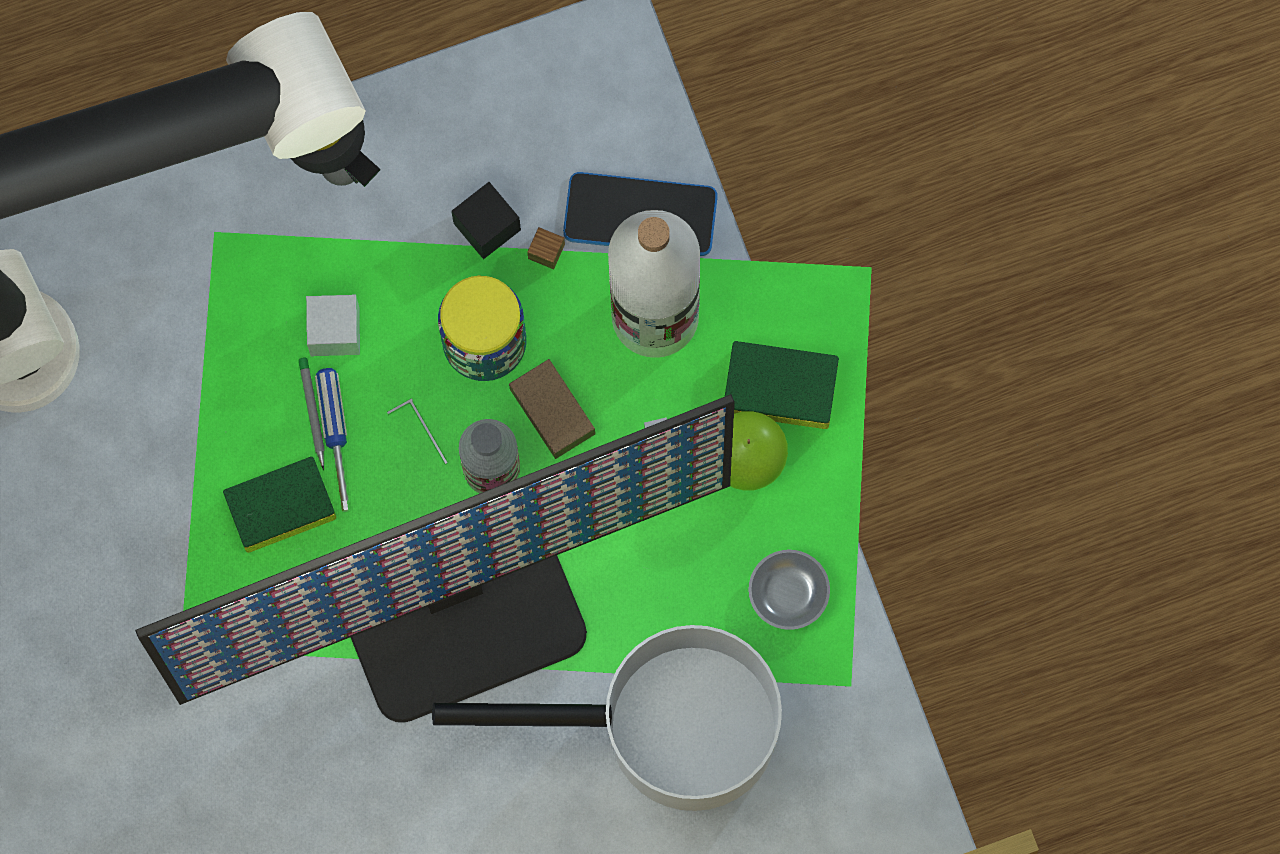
The bottle at (654, 283) lies at a distance from the bowl at (789, 589) of about thirty-seven centimetres.
The distance from the camera to the bowl at (789, 589) comes out to four hundred fifty-six centimetres.
A string stretched from the point at (627, 191) to the pen at (312, 409) would measure thirty-nine centimetres.
The picture puts the pen at (312, 409) at a depth of four hundred sixty centimetres.
The z-distance from the camera to the bottle at (654, 283) is four hundred thirty-eight centimetres.
Seen from the camera, the point at (627, 191) lies at a depth of four hundred sixty-five centimetres.
A string stretched from the point at (778, 746) to the point at (476, 682) would measure thirty centimetres.
Of the point at (476, 682) and the point at (744, 214), the more distant from the viewpoint is the point at (744, 214).
